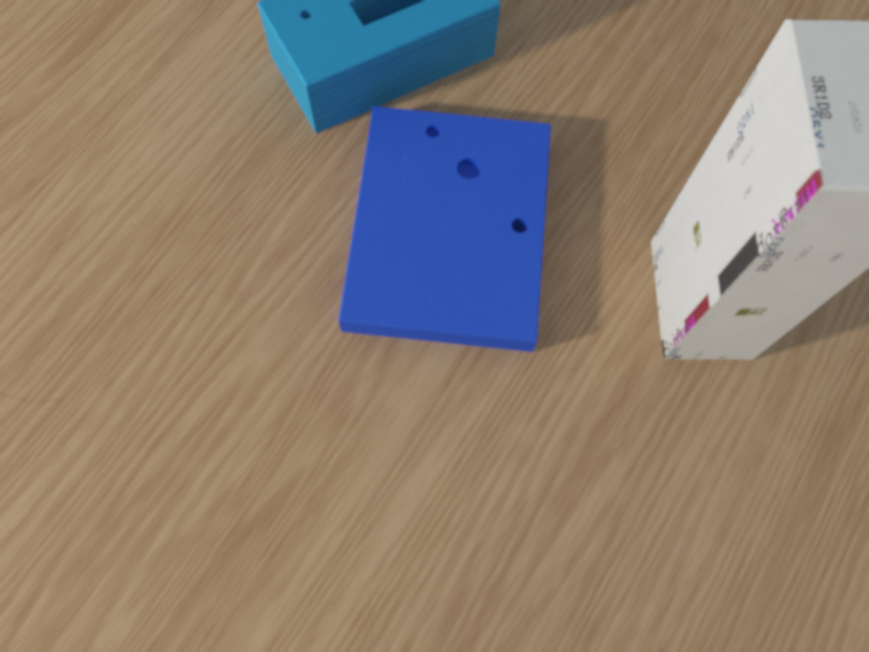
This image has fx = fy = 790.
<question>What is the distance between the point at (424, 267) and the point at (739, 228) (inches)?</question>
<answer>about 3.9 inches</answer>
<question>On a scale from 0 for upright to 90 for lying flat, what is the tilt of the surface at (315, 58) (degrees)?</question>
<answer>about 90 deg</answer>
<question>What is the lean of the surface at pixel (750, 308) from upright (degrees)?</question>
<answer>about 0 deg</answer>
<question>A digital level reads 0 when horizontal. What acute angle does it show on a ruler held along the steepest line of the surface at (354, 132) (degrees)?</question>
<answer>about 0 deg</answer>
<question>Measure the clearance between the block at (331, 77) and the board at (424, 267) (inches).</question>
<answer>about 0.2 inches</answer>
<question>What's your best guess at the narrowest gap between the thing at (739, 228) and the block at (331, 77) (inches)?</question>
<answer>about 3.7 inches</answer>
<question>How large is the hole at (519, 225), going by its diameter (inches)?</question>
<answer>about 0.2 inches</answer>
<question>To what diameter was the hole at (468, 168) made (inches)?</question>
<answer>about 0.3 inches</answer>
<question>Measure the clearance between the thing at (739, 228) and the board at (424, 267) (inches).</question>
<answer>about 1.5 inches</answer>
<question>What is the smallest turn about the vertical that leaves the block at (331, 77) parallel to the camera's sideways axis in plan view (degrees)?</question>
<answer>about 29 deg</answer>
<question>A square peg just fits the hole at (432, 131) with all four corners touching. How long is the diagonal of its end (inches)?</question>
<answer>about 0.2 inches</answer>
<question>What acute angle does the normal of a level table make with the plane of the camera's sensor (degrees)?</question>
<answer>about 69 deg</answer>
